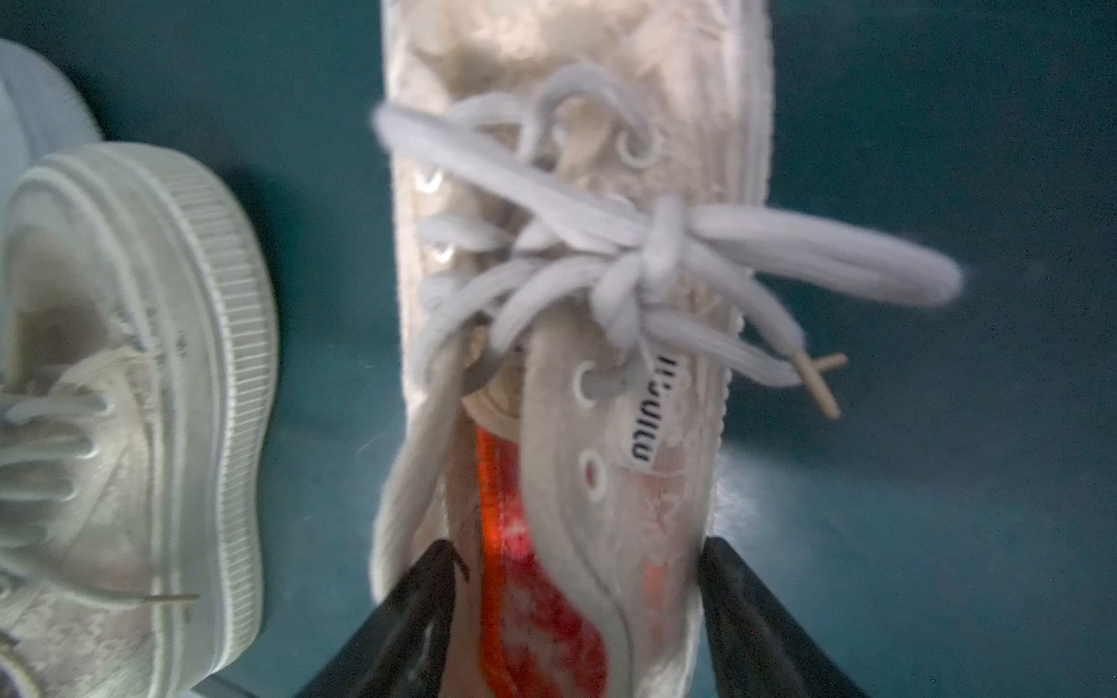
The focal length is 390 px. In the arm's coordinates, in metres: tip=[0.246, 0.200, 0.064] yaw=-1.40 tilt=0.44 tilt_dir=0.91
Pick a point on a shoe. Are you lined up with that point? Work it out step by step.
Shoe: at (137, 289)
Spot straight below the gripper: (562, 569)
Offset right in the image ≈ -0.158 m
Offset up in the image ≈ 0.062 m
Image right, in the arm's axes = (cos(yaw), sin(yaw)) = (cos(-1.40), sin(-1.40)) = (0.170, -0.985)
Image up, in the arm's axes = (-sin(yaw), cos(yaw)) = (0.985, 0.170)
Move = offset right · image right + offset up · image up = -0.158 · (0.170, -0.985) + 0.062 · (0.985, 0.170) = (0.034, 0.166) m
Goal = tip + move = (0.246, 0.200) + (0.034, 0.166) = (0.280, 0.366) m
Distance to move = √(0.034² + 0.166²) = 0.169 m
Lined up (within 0.02 m)? 0.169 ≥ 0.02, so no
